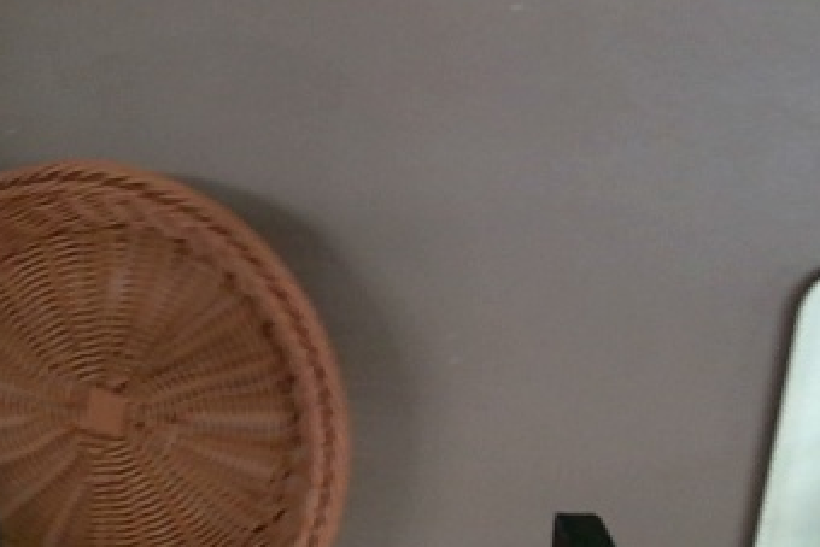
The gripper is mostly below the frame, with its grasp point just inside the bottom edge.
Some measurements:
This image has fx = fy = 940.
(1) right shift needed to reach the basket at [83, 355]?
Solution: No.
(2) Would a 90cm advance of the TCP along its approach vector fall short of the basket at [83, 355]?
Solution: No.
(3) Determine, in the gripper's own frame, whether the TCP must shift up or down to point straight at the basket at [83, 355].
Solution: Down.
